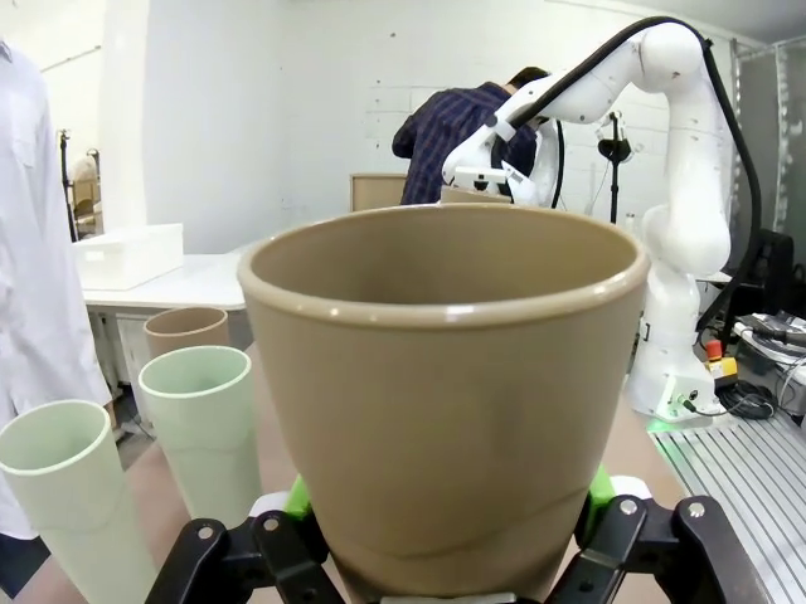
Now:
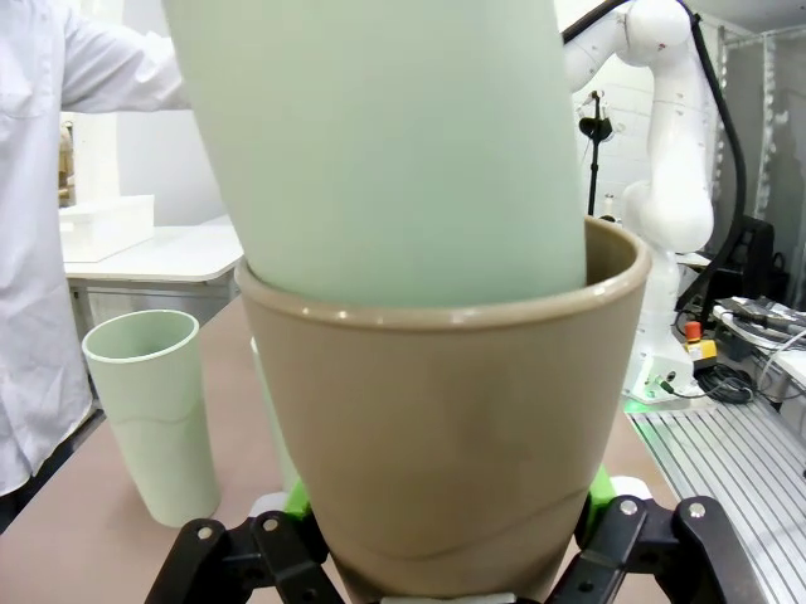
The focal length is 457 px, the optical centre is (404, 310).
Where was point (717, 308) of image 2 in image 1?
[738, 325]
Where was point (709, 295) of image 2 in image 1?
[731, 310]
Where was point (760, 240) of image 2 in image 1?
[779, 254]
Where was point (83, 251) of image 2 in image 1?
[113, 279]
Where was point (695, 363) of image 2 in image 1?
[717, 381]
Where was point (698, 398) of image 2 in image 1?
[720, 415]
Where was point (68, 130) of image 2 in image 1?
[93, 157]
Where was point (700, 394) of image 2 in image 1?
[722, 411]
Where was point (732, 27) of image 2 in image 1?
[743, 39]
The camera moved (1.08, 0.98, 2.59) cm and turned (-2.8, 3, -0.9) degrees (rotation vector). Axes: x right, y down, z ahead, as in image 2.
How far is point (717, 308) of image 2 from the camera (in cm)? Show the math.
Same point in image 1: (738, 325)
Lens distortion: too large to triangulate
Depth by eye ≈ 104.0 cm
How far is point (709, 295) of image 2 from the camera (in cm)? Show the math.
Same point in image 1: (731, 310)
Lens distortion: too large to triangulate
Depth by eye ≈ 246.0 cm
